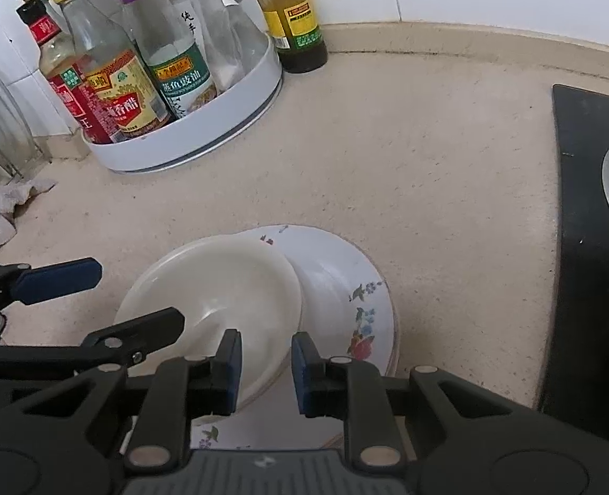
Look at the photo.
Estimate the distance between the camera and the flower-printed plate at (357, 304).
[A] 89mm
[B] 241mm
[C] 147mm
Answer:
B
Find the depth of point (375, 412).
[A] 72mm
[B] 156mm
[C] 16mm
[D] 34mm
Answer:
A
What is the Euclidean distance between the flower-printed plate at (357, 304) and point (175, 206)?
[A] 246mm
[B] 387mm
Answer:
A
